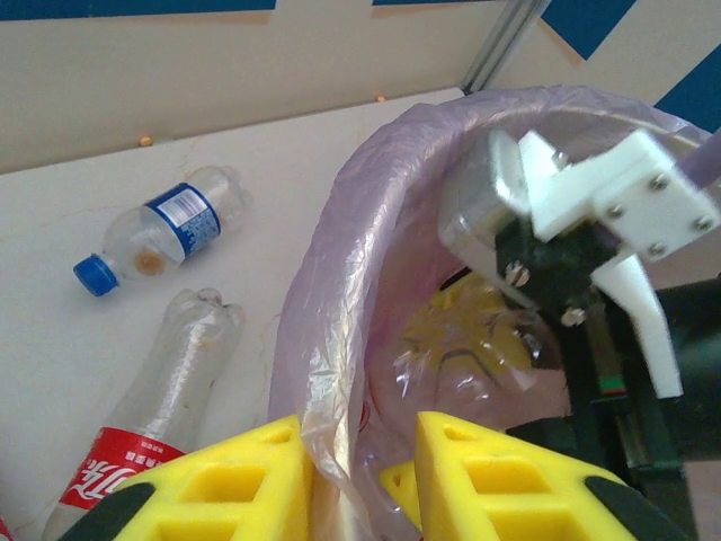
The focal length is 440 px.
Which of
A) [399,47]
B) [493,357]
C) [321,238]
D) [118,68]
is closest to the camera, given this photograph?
[321,238]

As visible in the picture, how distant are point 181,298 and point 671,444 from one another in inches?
12.99

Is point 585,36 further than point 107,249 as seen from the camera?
Yes

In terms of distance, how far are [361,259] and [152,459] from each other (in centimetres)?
24.7

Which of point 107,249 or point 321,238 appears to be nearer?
point 321,238

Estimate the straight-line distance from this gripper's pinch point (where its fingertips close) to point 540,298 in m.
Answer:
0.058

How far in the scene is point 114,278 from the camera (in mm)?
349

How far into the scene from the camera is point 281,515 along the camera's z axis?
5.7 centimetres

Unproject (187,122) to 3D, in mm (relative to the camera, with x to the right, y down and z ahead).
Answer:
(-196, -166, 497)

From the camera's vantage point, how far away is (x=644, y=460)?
0.370 feet

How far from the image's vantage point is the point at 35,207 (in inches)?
15.56

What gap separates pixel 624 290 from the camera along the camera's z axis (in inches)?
4.45

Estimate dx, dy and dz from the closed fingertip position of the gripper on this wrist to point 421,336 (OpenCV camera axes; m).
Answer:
(0.027, -0.003, 0.117)

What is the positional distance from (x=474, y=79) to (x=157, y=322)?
62.7cm

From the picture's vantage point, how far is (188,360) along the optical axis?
0.323m

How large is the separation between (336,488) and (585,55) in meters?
0.708

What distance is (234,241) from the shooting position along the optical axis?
44.0cm

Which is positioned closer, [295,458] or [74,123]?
[295,458]

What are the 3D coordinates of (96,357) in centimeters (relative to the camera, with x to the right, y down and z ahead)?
(-21.0, 7.0, 34.8)

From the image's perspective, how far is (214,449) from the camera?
0.243 feet

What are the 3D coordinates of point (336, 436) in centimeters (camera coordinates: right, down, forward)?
(-0.4, 3.0, 8.0)

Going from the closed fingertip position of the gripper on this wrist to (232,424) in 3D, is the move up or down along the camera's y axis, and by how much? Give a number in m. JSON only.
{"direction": "down", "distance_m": 0.089}

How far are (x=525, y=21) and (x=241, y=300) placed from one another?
0.582 meters

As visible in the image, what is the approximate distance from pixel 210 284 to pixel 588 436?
353 millimetres

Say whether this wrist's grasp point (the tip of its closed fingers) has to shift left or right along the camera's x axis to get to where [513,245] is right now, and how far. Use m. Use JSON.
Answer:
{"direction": "right", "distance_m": 0.036}

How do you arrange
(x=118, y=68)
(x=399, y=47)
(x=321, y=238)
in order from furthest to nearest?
1. (x=399, y=47)
2. (x=118, y=68)
3. (x=321, y=238)

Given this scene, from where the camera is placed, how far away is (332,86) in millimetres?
581
